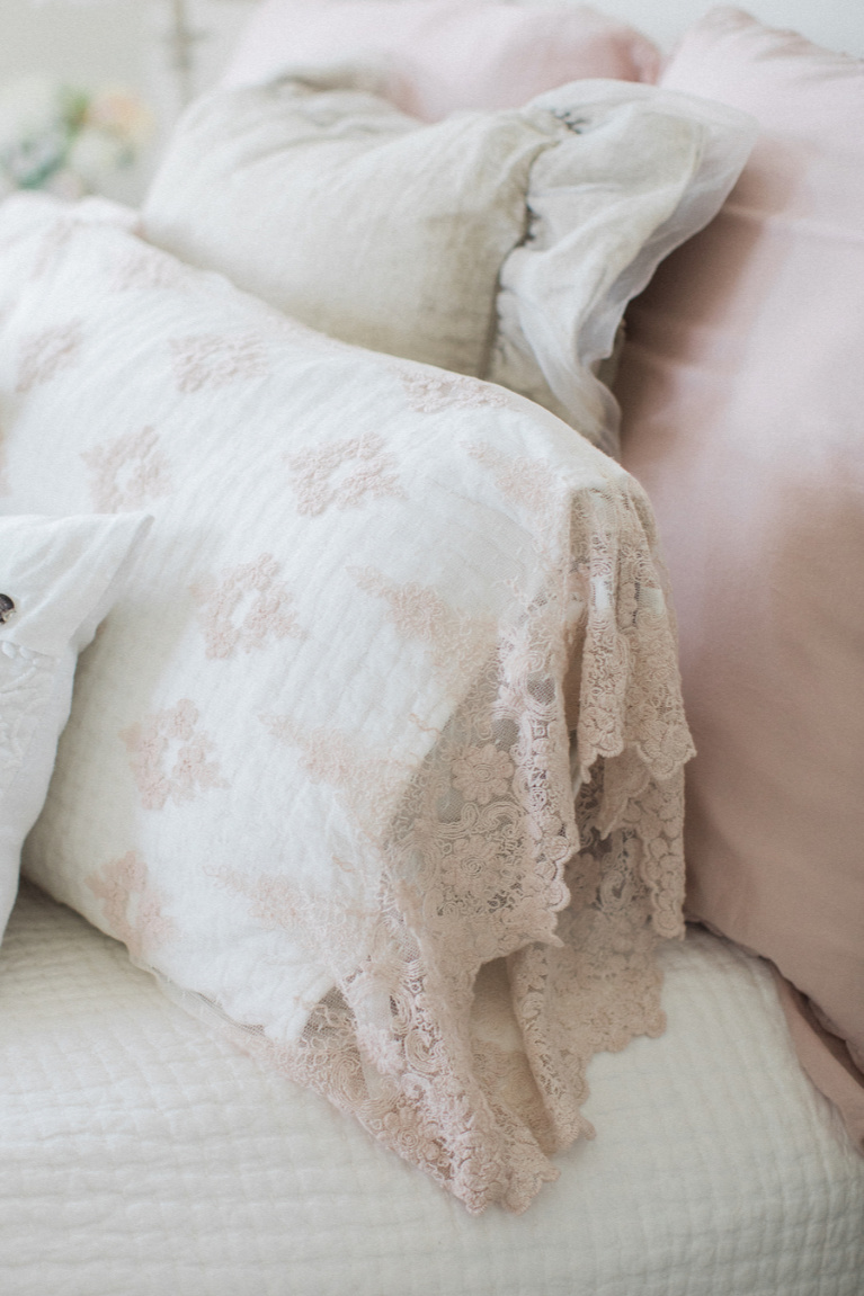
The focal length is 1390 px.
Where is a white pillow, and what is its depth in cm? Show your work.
Position in the image: (450, 220)
Edge pixels: (148, 198), (709, 220)
Apparent size = sqrt((709 - 148)^2 + (220 - 198)^2) = 561 px
Actual size ≈ 45.3 cm
Depth = focal length * actual size / apparent size = 1390 * 45.3 / 561 = 112.2 cm
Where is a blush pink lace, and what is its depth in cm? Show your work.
Position in the image: (504, 856)
Edge pixels: (420, 1167), (613, 466)
Apparent size = sqrt((613 - 420)^2 + (1167 - 466)^2) = 727 px
Actual size ≈ 45.7 cm
Depth = focal length * actual size / apparent size = 1390 * 45.7 / 727 = 87.4 cm
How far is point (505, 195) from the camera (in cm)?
110.9
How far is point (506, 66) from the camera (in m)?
1.330
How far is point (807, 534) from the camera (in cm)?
93.2
